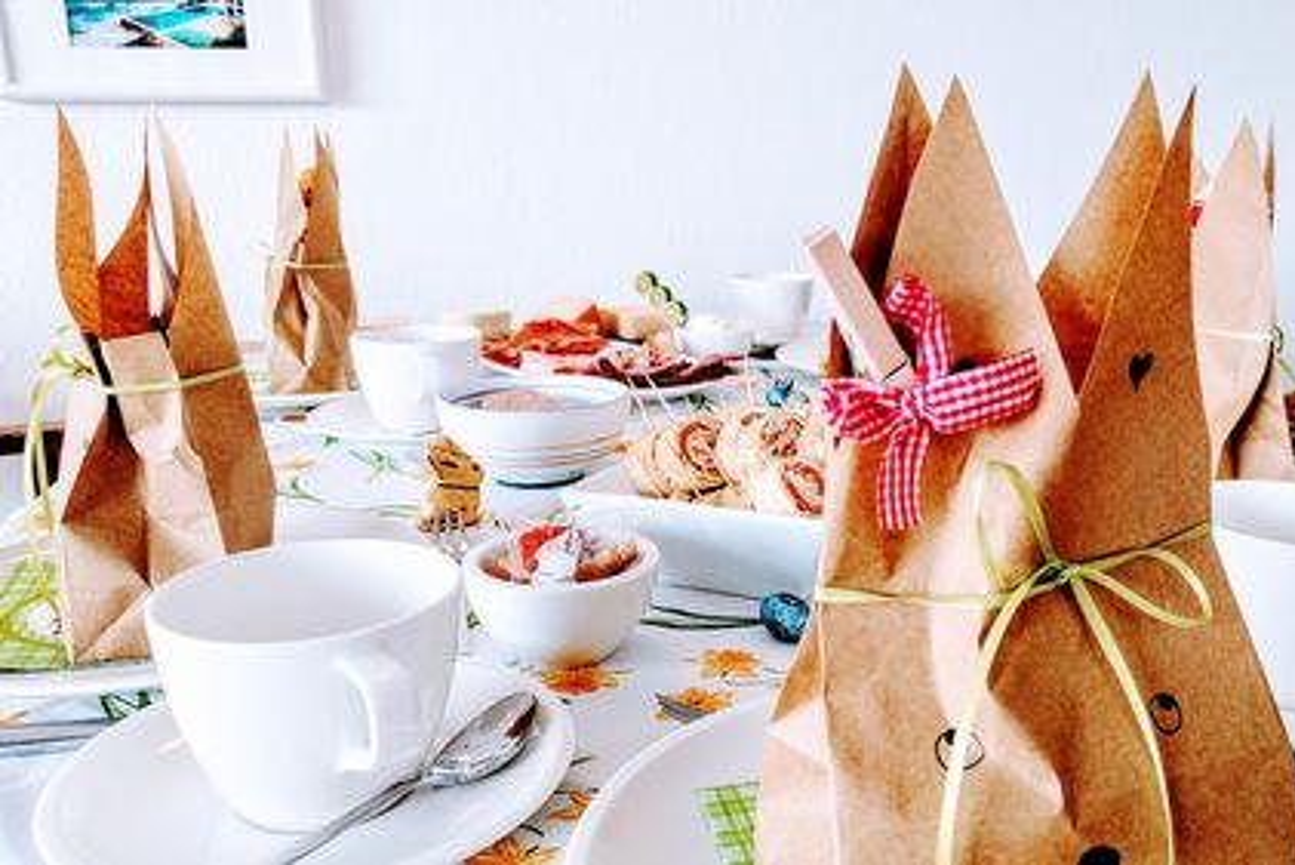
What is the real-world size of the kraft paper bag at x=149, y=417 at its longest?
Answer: Approximately 19.8 cm.
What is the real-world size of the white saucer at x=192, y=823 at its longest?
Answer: Approximately 15.8 cm.
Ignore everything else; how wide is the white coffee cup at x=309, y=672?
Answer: Approximately 9.0 cm.
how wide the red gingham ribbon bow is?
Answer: Approximately 5.1 cm.
